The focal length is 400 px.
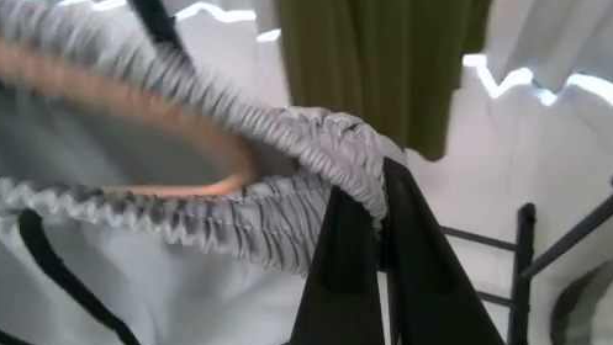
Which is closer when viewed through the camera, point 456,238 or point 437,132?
point 437,132

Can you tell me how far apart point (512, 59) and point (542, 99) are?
0.521ft

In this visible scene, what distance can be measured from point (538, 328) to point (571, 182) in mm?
436

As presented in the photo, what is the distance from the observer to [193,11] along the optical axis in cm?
155.8

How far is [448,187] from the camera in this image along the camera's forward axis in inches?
42.72

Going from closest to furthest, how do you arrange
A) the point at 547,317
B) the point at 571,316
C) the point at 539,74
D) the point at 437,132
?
the point at 437,132, the point at 571,316, the point at 547,317, the point at 539,74

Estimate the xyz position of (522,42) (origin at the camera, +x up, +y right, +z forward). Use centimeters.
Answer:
(39.2, 64.9, 114.7)

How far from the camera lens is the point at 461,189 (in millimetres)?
1079

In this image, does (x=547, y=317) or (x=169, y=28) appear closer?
(x=169, y=28)

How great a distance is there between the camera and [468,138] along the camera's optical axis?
115.9cm

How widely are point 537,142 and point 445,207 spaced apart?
368 mm

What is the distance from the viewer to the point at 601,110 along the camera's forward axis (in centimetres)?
116.2

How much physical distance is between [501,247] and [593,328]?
40.5cm

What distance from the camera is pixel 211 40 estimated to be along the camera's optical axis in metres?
1.472

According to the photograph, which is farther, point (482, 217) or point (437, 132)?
point (482, 217)

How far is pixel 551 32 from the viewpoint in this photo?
1094 millimetres

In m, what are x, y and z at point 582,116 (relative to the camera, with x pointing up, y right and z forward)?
(0.175, 0.854, 1.159)

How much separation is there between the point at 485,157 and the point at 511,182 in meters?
0.104

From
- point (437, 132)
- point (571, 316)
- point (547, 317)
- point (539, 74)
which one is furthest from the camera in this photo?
point (539, 74)

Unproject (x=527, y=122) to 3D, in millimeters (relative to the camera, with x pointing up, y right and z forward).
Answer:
(154, 677, 1168)

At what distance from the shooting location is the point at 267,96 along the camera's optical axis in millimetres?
1324

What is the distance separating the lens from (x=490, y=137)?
1.155 metres

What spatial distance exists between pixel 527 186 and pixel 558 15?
1.589 feet
